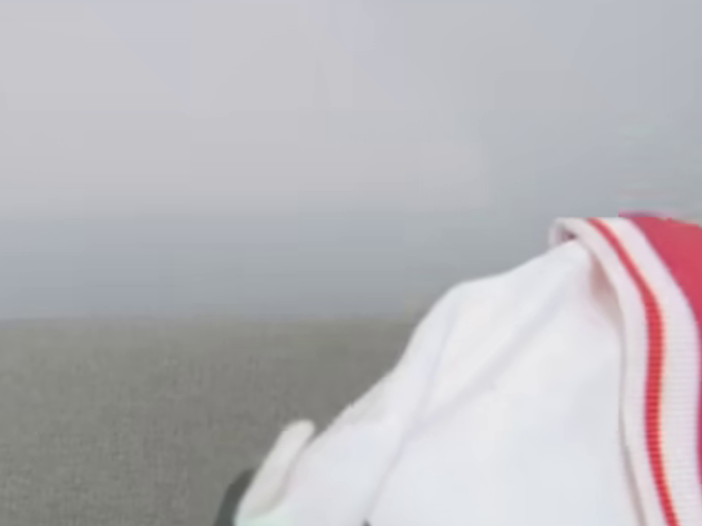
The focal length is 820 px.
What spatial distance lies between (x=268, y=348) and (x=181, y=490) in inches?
3.29

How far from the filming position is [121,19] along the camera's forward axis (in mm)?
409

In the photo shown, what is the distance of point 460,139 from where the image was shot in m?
0.482

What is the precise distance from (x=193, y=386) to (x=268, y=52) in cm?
17.5

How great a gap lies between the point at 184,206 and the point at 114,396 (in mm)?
163

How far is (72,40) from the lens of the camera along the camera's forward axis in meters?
0.415

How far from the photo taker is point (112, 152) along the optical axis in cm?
47.2

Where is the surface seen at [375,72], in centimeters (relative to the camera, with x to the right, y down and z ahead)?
(1.2, -9.8, 44.2)

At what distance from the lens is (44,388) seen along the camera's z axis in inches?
14.88

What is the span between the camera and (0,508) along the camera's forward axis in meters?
0.340

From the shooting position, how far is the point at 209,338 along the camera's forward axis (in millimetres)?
400

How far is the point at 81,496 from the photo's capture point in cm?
34.4

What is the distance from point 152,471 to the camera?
0.353 meters

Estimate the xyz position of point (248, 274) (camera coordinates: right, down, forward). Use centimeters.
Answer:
(-7.1, 0.9, 55.9)

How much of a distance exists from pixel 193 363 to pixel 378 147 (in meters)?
0.172

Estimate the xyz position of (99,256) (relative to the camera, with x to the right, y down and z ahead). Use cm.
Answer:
(-16.7, -0.4, 53.7)

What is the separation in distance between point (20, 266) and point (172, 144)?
0.506 feet
